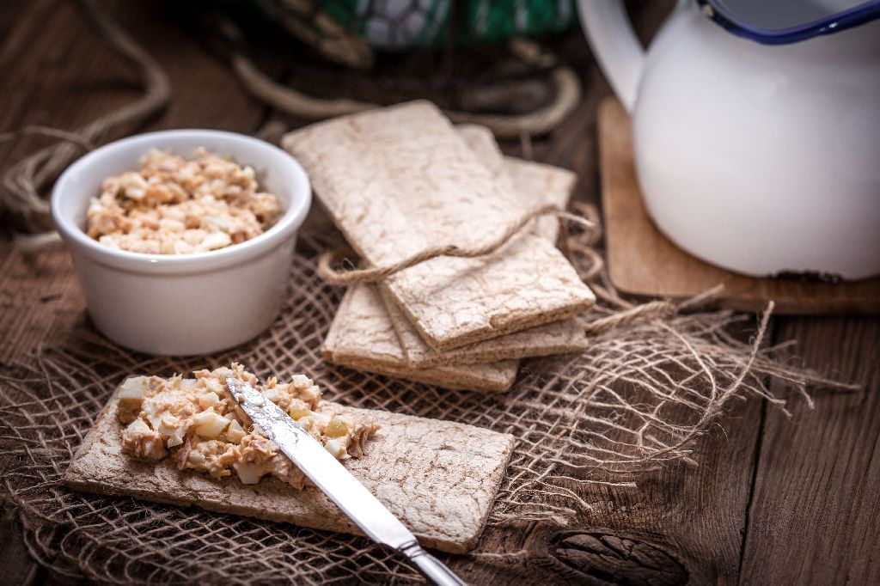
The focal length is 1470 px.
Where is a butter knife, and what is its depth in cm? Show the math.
Position in the image: (337, 481)
Edges: (226, 379), (462, 585)
Size in pixels = √((462 − 226)² + (585 − 379)²) = 313 px
Actual size ≈ 8.5 cm
Distance from the camera = focal length × actual size ÷ size in pixels = 1470 × 8.5 ÷ 313 = 39.9 cm
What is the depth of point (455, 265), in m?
0.464
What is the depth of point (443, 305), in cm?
44.8
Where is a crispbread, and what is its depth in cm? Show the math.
Position in the image: (392, 468)
Edges: (64, 475), (501, 479)
Size in pixels = √((501 − 64)² + (479 − 475)²) = 437 px
Actual size ≈ 12.2 cm
Distance from the camera = focal length × actual size ÷ size in pixels = 1470 × 12.2 ÷ 437 = 41.0 cm
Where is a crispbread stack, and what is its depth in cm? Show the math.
Position in the image: (423, 212)
Edges: (349, 117), (520, 357)
Size in pixels = √((520 − 349)² + (357 − 117)²) = 295 px
Actual size ≈ 9.4 cm
Distance from the camera = focal length × actual size ÷ size in pixels = 1470 × 9.4 ÷ 295 = 46.8 cm
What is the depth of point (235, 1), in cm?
59.4
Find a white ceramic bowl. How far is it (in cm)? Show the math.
Position in the image: (184, 279)
Edges: (75, 263), (295, 242)
Size in pixels = √((295 − 75)² + (263 − 242)²) = 221 px
Actual size ≈ 6.9 cm
Distance from the camera = focal length × actual size ÷ size in pixels = 1470 × 6.9 ÷ 221 = 45.9 cm
